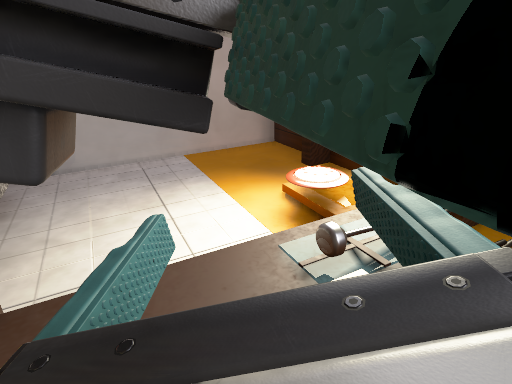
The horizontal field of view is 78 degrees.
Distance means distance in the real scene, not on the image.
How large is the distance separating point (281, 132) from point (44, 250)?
2.28 meters

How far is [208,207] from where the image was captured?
1.85 m

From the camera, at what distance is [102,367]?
0.07 m

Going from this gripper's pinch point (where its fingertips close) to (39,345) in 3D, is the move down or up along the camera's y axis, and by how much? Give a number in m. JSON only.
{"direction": "down", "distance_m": 0.027}

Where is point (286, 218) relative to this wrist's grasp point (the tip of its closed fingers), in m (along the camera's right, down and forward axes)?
(0.162, 0.132, 1.507)

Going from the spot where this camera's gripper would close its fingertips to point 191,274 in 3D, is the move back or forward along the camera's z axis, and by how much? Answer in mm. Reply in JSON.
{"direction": "forward", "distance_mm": 890}

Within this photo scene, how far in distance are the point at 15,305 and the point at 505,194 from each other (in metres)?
1.48

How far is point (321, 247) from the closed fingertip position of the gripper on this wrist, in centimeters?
87.7

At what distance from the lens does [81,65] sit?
0.267 ft

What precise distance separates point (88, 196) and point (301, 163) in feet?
5.20

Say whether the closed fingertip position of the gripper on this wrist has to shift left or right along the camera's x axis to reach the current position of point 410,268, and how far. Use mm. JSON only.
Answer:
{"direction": "right", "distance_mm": 33}

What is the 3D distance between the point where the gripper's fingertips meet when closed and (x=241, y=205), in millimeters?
1681

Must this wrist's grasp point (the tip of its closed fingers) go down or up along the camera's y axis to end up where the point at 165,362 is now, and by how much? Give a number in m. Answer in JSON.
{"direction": "down", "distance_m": 0.023}

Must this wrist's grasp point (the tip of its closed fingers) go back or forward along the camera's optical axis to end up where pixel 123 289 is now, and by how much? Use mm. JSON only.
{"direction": "back", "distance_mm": 59}

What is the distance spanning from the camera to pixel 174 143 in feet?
9.35

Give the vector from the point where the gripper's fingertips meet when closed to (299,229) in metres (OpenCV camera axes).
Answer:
(0.183, 0.149, 1.152)

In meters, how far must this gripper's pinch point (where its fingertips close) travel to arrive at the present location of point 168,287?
0.93

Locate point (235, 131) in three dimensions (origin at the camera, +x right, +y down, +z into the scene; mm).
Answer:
(-201, -594, 3085)

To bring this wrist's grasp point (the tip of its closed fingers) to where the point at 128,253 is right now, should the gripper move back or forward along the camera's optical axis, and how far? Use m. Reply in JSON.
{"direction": "back", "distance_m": 0.042}

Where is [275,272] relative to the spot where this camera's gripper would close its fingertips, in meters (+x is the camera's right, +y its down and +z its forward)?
(0.064, 0.264, 0.886)
